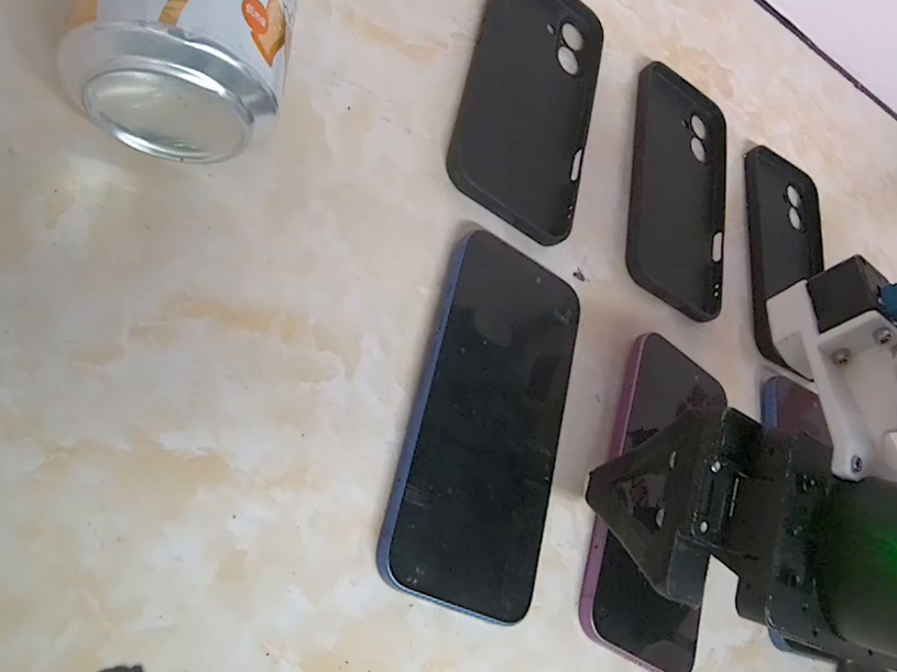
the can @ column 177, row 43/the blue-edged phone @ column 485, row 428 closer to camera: can
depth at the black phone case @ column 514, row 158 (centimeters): 36.8
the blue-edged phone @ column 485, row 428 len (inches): 5.7
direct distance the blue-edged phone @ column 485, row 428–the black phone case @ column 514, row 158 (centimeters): 13.1
